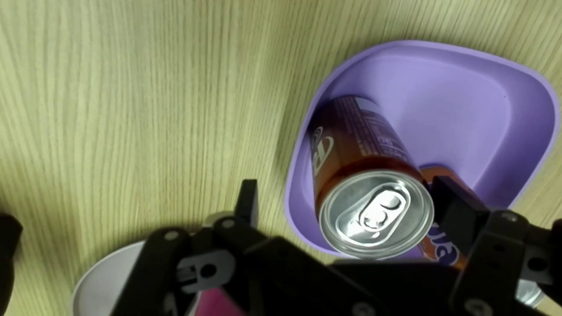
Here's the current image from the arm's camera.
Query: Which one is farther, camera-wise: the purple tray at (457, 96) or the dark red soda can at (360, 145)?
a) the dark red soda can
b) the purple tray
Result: b
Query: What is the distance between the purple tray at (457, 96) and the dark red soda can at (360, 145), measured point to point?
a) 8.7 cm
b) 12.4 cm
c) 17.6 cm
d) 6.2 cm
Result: b
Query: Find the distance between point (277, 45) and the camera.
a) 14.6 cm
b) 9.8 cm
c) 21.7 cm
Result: c
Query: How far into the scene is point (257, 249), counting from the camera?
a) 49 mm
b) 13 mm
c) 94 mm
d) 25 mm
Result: c
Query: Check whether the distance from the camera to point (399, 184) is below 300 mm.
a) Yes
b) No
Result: a
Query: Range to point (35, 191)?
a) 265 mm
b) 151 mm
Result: a
